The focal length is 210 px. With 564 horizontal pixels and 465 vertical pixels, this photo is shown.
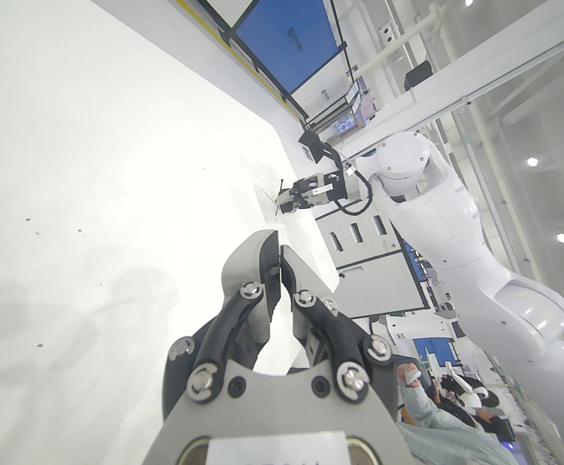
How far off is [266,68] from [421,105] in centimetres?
212.1

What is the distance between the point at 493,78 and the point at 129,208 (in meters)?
3.596

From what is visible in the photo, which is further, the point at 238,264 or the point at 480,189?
the point at 480,189

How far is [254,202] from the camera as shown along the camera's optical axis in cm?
43.3

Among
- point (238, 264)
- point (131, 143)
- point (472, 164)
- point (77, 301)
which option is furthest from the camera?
point (472, 164)

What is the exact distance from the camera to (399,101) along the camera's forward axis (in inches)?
112.83

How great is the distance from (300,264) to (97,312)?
18.1 cm

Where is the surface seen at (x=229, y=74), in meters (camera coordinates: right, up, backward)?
(-0.470, 1.704, -1.977)

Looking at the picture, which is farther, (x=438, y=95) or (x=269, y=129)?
(x=438, y=95)

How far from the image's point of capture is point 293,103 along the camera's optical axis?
10.387 ft

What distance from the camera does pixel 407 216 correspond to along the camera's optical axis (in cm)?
32.0

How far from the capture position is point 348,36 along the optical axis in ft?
9.722

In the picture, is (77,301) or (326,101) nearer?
(77,301)

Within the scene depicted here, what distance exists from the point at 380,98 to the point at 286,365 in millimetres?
4347

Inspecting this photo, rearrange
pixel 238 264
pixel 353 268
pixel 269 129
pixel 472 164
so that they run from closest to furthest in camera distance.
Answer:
pixel 238 264 → pixel 269 129 → pixel 353 268 → pixel 472 164

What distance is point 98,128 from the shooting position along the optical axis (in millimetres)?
214

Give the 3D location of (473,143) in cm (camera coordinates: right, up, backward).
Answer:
(313.8, 162.9, -309.1)

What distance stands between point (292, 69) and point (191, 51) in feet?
4.846

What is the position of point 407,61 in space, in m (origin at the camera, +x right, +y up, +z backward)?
(2.026, 2.848, -3.001)

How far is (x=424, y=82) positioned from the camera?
260.5cm

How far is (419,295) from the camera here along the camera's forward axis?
34.42 inches

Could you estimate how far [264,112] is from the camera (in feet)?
7.823

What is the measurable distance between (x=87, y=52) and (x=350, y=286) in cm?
113.6
